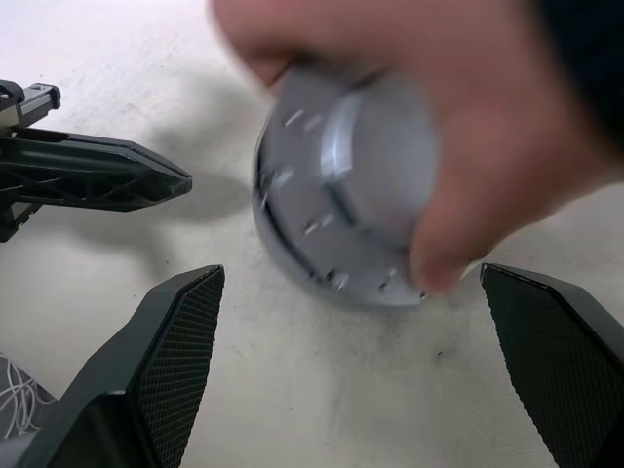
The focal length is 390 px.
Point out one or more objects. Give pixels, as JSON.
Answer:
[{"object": "lid", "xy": [331, 196]}]

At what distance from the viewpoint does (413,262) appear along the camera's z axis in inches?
4.16

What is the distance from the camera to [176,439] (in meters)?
0.069

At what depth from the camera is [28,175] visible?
153mm

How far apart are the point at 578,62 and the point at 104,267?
0.666 feet

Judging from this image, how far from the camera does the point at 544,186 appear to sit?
3.17 inches

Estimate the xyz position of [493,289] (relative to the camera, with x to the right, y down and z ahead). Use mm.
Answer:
(45, 13, 94)

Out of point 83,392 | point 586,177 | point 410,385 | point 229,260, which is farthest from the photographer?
point 229,260

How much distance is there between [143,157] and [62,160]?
0.030 meters

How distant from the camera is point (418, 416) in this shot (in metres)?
0.134

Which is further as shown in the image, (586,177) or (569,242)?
(569,242)

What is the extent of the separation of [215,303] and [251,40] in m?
0.070

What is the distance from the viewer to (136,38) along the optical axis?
0.296m

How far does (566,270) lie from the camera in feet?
0.474

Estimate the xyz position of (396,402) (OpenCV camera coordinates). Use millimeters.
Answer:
(32, 60, 137)

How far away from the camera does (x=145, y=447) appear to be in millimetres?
59

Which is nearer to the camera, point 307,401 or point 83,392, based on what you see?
point 83,392

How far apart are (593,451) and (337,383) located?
0.303ft
